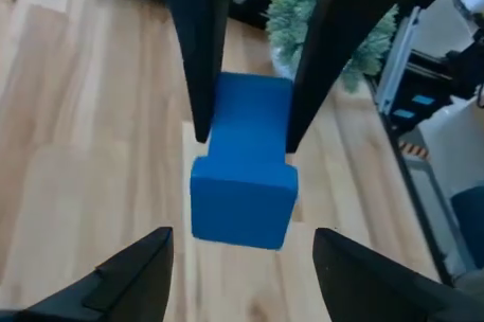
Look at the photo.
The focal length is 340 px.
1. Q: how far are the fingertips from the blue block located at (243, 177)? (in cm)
2.4cm
